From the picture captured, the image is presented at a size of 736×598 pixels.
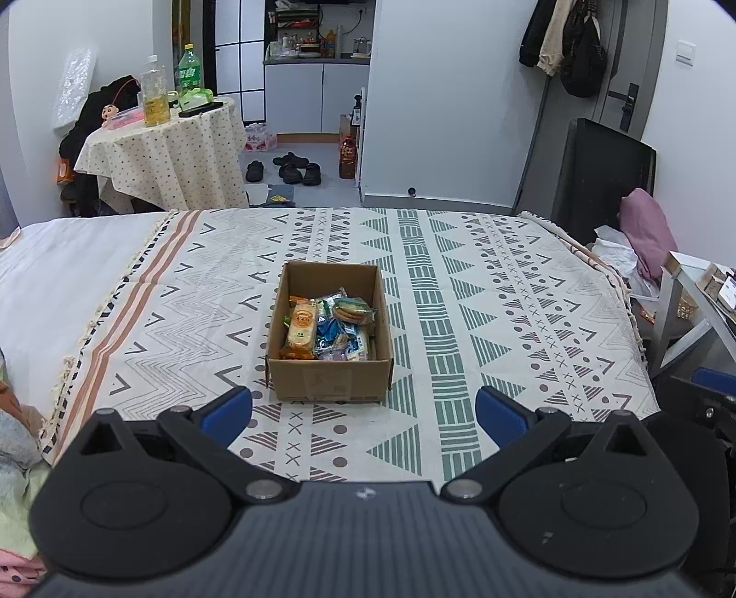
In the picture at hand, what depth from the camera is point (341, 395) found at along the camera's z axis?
0.429 meters

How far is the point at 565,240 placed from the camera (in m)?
0.800

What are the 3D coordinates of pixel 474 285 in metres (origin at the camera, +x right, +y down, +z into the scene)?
(0.222, -0.041, 0.668)

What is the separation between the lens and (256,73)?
2551mm

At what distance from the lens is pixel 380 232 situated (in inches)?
31.60

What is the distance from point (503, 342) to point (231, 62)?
3.390 metres

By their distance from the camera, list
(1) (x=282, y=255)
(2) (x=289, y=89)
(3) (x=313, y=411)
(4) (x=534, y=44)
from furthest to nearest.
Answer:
(2) (x=289, y=89) → (4) (x=534, y=44) → (1) (x=282, y=255) → (3) (x=313, y=411)

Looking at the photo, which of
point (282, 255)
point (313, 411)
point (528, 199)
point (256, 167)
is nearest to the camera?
point (313, 411)

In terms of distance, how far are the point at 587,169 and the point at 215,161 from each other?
1103 mm

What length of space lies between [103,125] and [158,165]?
0.414 meters

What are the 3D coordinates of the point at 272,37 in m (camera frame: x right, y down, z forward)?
(-0.833, -2.423, 2.290)

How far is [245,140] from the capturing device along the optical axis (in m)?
1.069

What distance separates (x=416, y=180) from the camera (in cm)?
180.8

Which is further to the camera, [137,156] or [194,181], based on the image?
[194,181]

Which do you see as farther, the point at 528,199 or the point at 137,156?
the point at 528,199

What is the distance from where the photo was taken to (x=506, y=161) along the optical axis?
66.01 inches

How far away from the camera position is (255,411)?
0.432m

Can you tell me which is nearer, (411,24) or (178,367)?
(178,367)

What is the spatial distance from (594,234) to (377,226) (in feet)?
2.104

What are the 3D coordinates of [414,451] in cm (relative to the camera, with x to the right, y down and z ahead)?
(6.4, 18.8, 41.1)

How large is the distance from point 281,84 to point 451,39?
1.598m

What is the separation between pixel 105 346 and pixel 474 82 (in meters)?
1.815

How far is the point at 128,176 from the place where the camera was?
0.775m
